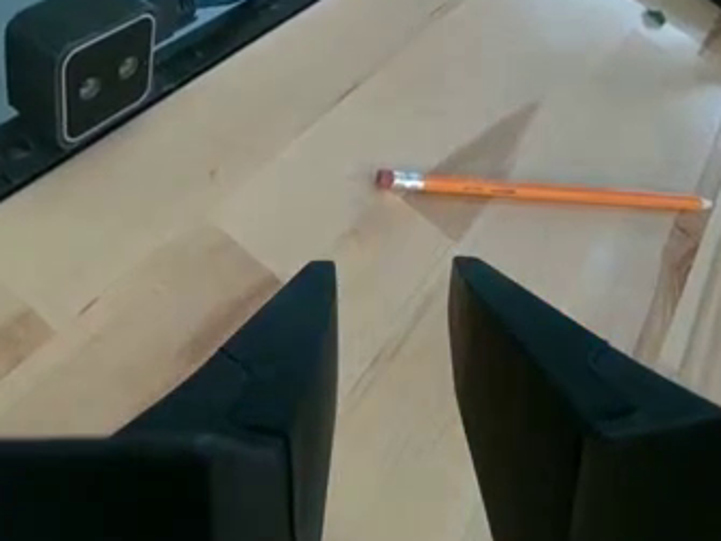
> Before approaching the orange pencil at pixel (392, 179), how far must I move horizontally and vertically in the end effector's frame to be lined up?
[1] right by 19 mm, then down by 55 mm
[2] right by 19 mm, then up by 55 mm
1
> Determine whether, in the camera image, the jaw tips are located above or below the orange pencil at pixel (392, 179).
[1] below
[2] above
1
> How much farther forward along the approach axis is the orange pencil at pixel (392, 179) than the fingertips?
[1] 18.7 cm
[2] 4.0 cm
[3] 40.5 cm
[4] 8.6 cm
1
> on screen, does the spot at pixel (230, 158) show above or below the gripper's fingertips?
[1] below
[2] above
2
